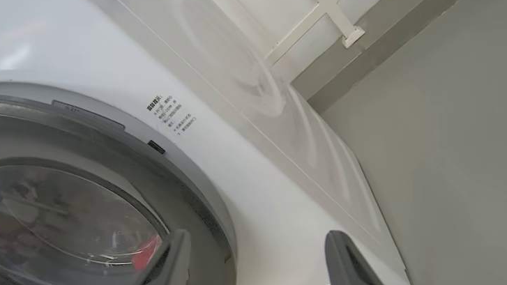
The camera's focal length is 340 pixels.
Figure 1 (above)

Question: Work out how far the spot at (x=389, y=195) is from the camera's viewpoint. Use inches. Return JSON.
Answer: {"value_in": 27.7}

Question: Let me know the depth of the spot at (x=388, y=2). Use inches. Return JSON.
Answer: {"value_in": 45.0}

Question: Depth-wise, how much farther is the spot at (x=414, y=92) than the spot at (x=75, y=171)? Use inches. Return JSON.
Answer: {"value_in": 19.6}

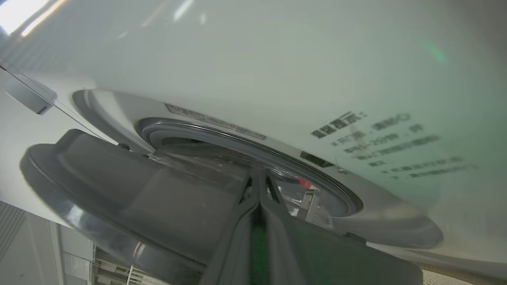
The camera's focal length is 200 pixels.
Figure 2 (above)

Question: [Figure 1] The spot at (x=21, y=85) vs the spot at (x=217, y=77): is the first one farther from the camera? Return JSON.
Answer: {"value": false}

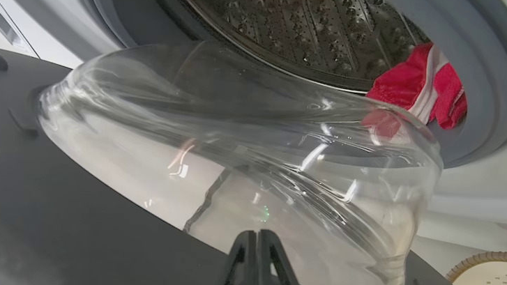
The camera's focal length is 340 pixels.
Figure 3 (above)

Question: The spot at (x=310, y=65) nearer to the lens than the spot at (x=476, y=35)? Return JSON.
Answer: {"value": false}

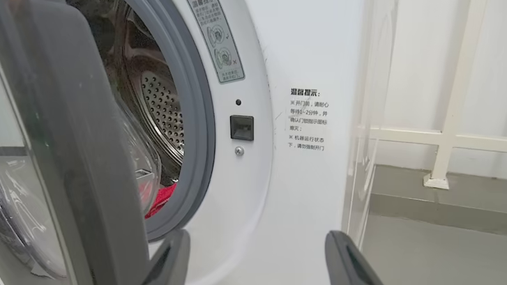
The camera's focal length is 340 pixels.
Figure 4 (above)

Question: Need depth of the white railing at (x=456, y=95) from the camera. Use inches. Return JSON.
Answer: {"value_in": 37.8}

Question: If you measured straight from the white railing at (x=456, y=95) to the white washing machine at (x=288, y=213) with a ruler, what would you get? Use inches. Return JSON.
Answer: {"value_in": 34.0}

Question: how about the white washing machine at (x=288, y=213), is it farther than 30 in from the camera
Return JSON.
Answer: {"value": false}

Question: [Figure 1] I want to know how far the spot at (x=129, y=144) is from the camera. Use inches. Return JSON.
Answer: {"value_in": 13.2}

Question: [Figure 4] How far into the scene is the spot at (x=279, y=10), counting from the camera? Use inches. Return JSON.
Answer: {"value_in": 9.8}

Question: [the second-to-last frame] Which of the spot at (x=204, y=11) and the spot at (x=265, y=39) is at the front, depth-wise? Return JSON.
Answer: {"value": "spot at (x=204, y=11)"}

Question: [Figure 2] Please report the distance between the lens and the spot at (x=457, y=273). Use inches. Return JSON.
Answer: {"value_in": 10.8}

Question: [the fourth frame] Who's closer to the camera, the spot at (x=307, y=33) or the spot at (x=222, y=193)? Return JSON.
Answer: {"value": "spot at (x=307, y=33)"}

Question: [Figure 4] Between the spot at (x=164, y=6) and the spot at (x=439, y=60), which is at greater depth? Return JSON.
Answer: {"value": "spot at (x=439, y=60)"}

